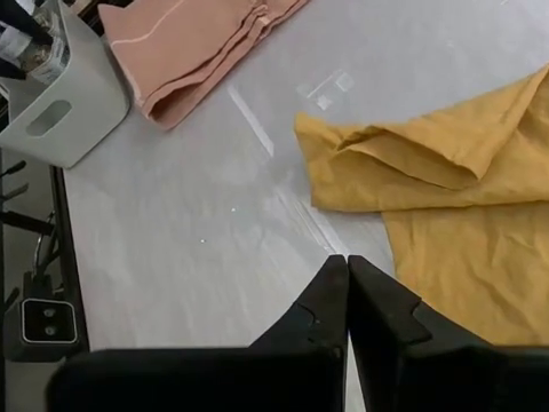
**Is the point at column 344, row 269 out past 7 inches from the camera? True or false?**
False.

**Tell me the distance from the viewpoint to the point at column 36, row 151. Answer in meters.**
0.44 meters.

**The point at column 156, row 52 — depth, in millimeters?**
466 millimeters.

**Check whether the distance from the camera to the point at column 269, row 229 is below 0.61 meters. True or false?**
True.

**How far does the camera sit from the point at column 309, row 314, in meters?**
0.07 meters.

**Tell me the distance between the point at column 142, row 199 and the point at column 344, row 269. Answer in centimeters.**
34 centimeters.

